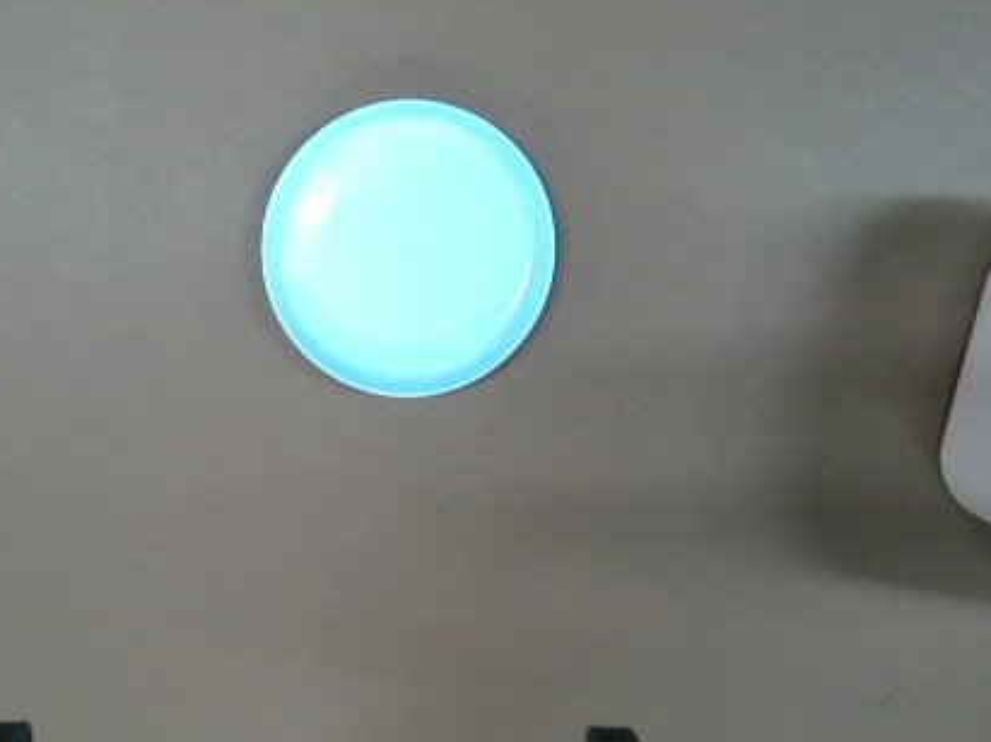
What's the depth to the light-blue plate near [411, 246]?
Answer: 0.602 m
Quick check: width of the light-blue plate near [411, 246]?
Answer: 0.184 m
